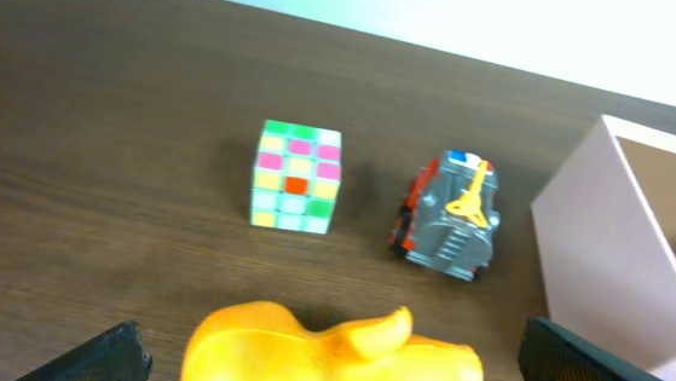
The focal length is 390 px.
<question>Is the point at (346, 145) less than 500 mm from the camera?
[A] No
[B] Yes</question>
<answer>B</answer>
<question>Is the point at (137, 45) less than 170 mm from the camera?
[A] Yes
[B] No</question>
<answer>B</answer>
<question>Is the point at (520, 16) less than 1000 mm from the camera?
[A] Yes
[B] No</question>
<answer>A</answer>
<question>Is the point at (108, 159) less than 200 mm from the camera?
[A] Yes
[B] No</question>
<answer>B</answer>
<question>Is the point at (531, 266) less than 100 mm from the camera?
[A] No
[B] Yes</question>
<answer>A</answer>
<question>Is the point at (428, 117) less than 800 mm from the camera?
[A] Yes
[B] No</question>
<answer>A</answer>
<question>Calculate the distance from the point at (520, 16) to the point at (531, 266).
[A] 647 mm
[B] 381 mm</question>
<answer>B</answer>
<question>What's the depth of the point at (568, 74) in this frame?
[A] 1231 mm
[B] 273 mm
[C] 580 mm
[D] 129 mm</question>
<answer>C</answer>
